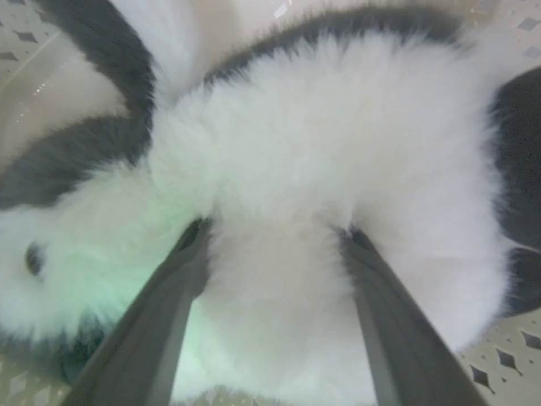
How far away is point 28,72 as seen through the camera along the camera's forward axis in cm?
13.8

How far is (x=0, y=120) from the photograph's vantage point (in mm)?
138

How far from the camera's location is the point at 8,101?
139mm

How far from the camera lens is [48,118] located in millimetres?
149

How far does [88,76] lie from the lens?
0.478ft
